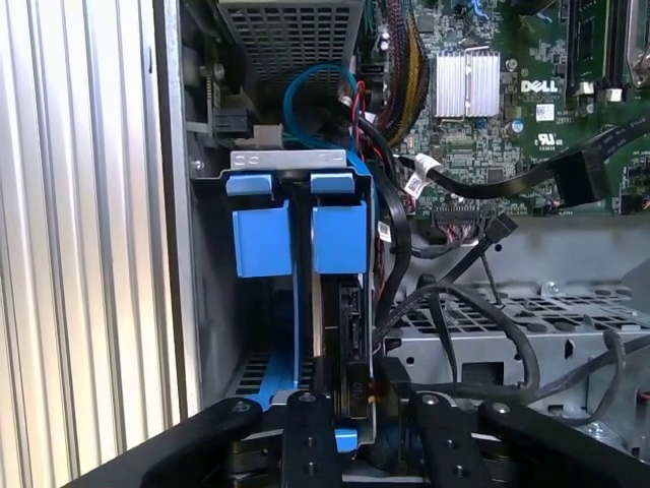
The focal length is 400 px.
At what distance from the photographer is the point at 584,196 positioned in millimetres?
104

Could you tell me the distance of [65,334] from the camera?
315 millimetres

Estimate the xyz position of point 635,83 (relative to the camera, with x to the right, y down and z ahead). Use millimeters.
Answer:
(219, -116, 281)

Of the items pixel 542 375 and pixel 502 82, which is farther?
pixel 502 82

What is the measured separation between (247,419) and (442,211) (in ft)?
0.730

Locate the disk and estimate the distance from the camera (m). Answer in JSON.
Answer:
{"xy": [339, 237], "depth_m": 0.155}

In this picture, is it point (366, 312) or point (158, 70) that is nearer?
point (158, 70)

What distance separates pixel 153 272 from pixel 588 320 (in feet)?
0.982

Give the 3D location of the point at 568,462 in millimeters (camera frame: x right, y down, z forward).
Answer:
(53, 46, 86)

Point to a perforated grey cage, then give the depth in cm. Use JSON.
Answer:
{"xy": [528, 316], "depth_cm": 25.4}

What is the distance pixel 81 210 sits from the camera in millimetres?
306

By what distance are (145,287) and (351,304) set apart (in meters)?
0.214

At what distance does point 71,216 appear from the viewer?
306 mm

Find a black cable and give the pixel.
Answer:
(399, 244)

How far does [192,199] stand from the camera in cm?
14.7

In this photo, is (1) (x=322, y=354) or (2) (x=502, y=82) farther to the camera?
(2) (x=502, y=82)

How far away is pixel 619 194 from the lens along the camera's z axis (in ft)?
0.959

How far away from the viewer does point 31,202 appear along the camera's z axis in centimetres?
30.4

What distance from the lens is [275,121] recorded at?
22.9cm

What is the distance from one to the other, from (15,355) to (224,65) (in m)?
0.300
